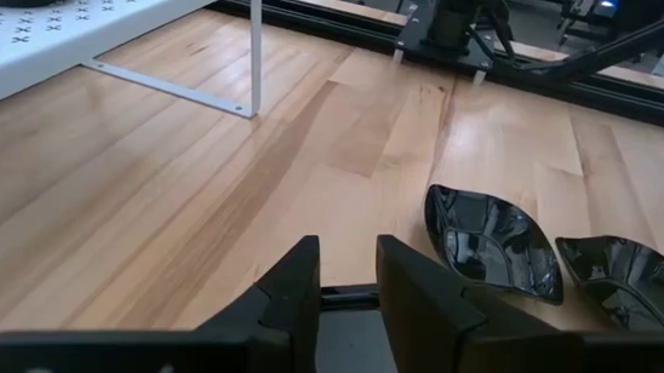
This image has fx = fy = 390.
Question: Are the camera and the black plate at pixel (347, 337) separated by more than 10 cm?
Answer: Yes.

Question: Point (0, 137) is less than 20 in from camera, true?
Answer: Yes.

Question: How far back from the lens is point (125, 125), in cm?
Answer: About 34.6 cm.

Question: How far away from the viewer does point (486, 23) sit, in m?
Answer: About 0.537 m.

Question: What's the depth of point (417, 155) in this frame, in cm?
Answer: About 37.0 cm.

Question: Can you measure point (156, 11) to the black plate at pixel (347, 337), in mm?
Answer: About 205 mm.

